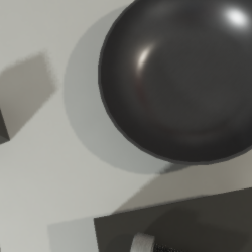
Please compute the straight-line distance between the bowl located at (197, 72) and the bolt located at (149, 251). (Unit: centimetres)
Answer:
19.2 cm.
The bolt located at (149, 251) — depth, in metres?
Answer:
0.323 m.
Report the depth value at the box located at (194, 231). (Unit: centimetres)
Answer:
34.6 cm.
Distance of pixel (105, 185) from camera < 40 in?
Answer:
Yes.
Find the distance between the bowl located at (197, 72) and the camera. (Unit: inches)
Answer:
16.9 in.
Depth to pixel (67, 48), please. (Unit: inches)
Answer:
18.1 in.
